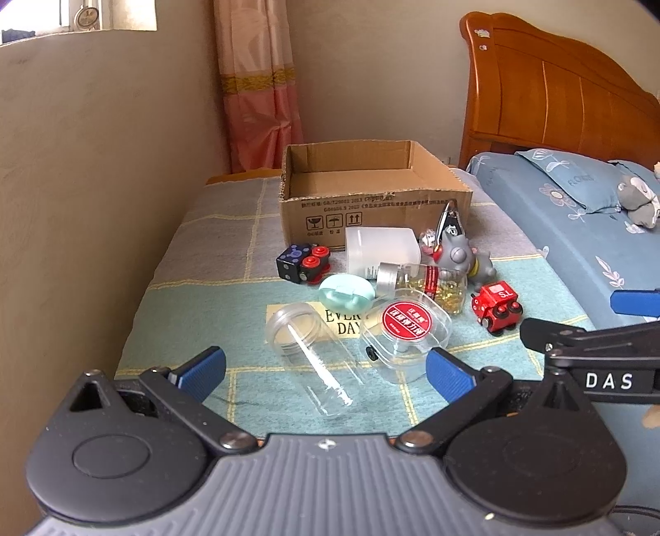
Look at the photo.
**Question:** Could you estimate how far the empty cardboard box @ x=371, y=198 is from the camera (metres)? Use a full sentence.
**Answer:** Relative to the camera, the empty cardboard box @ x=371, y=198 sits at a depth of 0.353 m.

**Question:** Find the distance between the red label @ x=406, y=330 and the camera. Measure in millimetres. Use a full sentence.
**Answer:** The red label @ x=406, y=330 is at a depth of 249 mm.

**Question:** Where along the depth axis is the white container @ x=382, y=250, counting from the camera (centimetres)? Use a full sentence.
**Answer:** The camera sees the white container @ x=382, y=250 at a depth of 33.3 cm.

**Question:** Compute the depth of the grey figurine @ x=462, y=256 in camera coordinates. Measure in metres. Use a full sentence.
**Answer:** The grey figurine @ x=462, y=256 has a depth from the camera of 0.307 m.

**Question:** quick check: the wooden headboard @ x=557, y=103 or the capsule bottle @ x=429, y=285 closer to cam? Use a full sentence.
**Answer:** Of the wooden headboard @ x=557, y=103 and the capsule bottle @ x=429, y=285, the camera is closer to the capsule bottle.

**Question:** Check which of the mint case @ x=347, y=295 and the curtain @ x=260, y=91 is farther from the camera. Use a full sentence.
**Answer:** From the camera's viewpoint, the farther of the mint case @ x=347, y=295 and the curtain @ x=260, y=91 is the curtain.

